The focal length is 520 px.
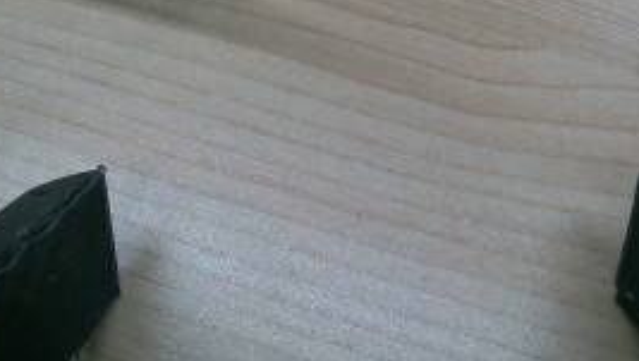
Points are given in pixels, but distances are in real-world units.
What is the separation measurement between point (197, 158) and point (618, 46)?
0.10 metres

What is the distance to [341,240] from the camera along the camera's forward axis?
10.0 centimetres

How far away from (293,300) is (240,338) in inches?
0.45

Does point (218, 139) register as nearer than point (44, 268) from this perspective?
No

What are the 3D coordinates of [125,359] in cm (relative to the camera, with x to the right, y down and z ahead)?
(-3.4, 3.1, 9.2)

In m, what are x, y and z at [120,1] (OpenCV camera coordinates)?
(-0.049, -0.044, 0.125)

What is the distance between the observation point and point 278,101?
113 mm

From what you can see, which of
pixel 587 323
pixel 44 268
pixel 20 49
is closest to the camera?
pixel 44 268

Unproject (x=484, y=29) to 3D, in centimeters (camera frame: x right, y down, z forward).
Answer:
(3.9, -3.6, 12.1)

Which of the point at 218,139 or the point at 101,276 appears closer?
the point at 101,276

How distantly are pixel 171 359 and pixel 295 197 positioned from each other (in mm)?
37

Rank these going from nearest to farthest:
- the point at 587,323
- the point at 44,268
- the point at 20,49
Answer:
the point at 44,268, the point at 587,323, the point at 20,49

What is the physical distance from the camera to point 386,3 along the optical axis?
0.12 meters

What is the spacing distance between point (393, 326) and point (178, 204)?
47 mm

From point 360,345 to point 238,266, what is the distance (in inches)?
1.04

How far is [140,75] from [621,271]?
0.10 metres

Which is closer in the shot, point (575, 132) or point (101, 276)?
point (101, 276)

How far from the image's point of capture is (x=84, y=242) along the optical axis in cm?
7.4

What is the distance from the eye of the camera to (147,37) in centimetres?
12.1

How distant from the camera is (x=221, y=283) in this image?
0.10m

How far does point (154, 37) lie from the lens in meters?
0.12

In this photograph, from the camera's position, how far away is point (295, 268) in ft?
0.32

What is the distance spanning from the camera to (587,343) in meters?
0.09
